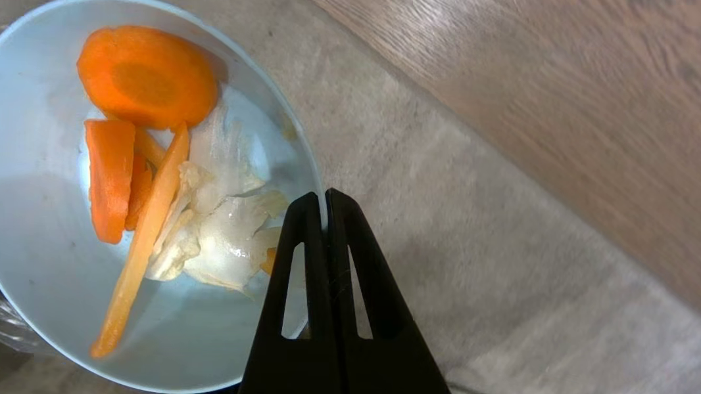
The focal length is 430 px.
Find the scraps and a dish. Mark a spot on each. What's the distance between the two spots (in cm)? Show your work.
Scraps: at (148, 76), depth ~ 12.9 cm
Dish: at (24, 201), depth ~ 14.7 cm
Difference across the image ~ 6.2 cm
Depth difference = 14.7 - 12.9 = 1.8 cm
Total distance = sqrt(difference across the image**2 + depth difference**2) = sqrt(6.2**2 + 1.8**2) = 6.5 cm
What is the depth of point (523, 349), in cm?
71.6
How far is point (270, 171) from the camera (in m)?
0.149
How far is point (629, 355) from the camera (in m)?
0.713
